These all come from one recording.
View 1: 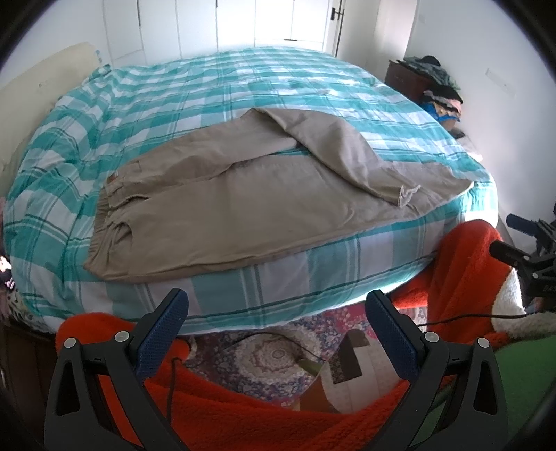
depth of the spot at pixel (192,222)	33.9 cm
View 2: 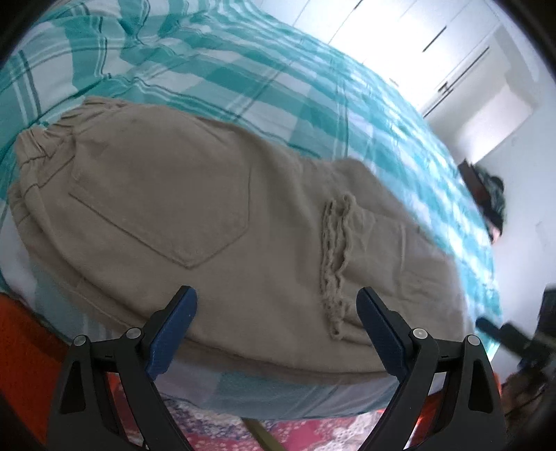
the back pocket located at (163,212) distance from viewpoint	12.8 cm
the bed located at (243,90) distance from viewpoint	29.9 cm
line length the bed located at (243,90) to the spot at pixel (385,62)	214.1 cm
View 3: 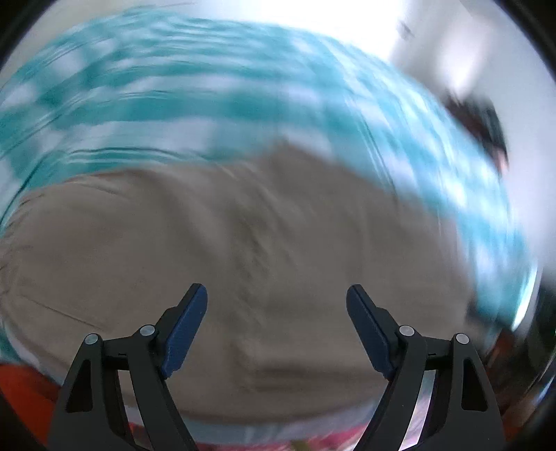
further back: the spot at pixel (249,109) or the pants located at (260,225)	The spot at pixel (249,109)
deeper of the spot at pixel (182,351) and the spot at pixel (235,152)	The spot at pixel (235,152)
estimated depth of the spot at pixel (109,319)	11.1 cm
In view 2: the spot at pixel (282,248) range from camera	16.7 cm
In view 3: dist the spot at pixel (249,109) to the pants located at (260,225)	22.4 cm
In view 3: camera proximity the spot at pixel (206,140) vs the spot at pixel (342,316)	The spot at pixel (342,316)
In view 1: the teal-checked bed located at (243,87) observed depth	71.5 cm
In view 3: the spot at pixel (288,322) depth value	14.8 cm
